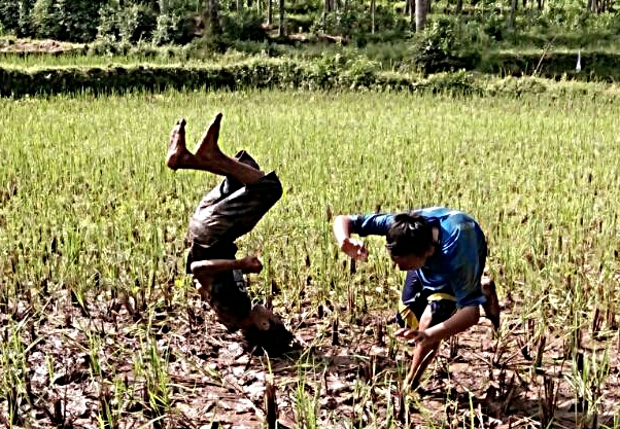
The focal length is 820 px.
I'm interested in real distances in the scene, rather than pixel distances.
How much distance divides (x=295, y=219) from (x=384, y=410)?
1.97 m

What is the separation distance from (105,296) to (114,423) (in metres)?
1.11

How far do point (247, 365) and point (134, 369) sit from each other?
1.17 ft

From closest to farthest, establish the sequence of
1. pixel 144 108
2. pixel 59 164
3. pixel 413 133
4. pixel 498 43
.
pixel 59 164
pixel 413 133
pixel 144 108
pixel 498 43

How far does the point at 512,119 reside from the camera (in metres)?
8.01

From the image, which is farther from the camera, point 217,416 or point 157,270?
point 157,270

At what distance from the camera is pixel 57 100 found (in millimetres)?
8879

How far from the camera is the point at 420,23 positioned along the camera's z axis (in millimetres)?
14400

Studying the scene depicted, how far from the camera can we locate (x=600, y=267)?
3.46m

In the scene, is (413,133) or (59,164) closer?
(59,164)

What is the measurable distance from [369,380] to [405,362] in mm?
241

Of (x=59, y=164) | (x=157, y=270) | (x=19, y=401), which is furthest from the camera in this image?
(x=59, y=164)

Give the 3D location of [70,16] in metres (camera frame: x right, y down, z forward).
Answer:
(-4.64, -3.83, 15.94)

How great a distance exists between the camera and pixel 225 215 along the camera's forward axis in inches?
95.1

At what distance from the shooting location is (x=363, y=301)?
3117 millimetres

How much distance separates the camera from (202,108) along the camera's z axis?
337 inches

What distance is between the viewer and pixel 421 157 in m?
5.98

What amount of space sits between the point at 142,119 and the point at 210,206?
5297mm

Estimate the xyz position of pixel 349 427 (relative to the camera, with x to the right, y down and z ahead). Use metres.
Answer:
(0.10, 0.54, 2.10)

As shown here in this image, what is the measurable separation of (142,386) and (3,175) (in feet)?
10.5

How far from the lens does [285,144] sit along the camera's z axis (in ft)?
20.7

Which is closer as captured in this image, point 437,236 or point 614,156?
point 437,236

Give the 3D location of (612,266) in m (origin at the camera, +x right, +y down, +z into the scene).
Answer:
(1.25, 0.22, 3.42)
